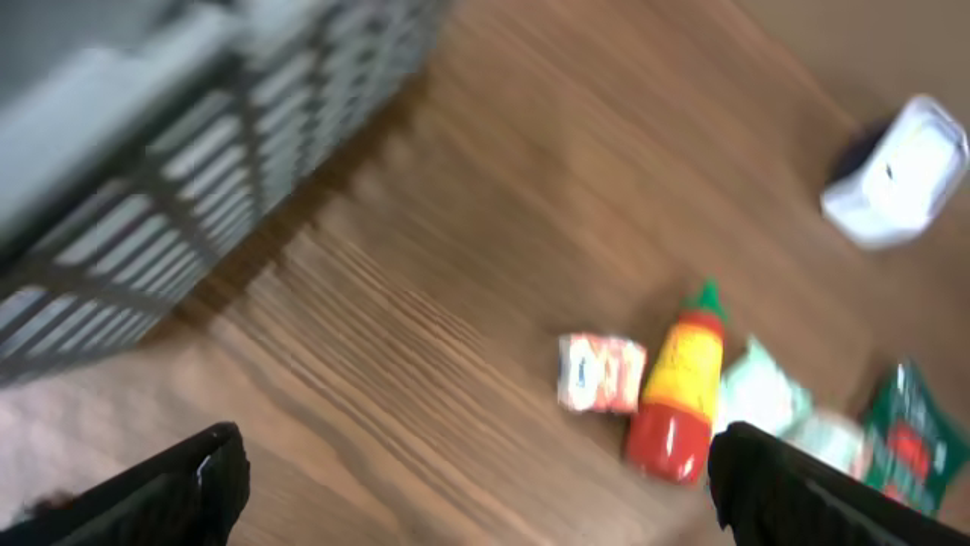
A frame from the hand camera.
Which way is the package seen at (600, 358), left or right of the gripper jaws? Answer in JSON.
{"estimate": "right"}
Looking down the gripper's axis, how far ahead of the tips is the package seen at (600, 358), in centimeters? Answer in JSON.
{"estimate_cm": 25.1}
